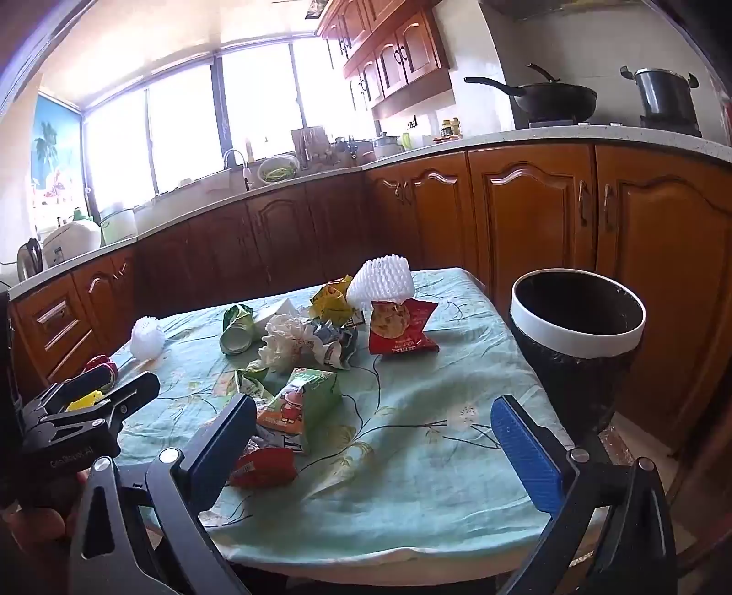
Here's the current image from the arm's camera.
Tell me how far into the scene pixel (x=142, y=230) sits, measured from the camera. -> 1487 millimetres from the camera.
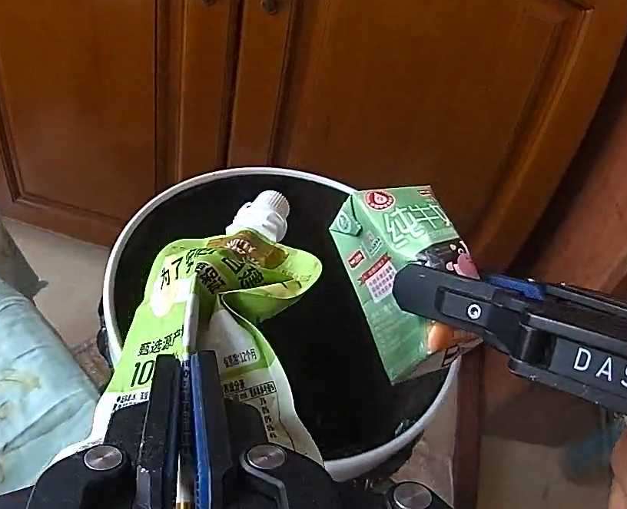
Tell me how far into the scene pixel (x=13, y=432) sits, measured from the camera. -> 180 millimetres from the camera.
